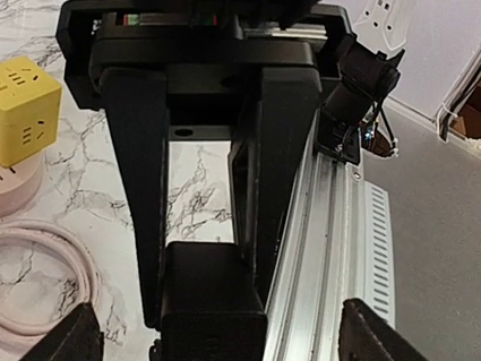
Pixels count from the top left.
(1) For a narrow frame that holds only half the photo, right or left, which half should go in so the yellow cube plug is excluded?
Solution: right
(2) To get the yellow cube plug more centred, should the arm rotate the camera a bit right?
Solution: no
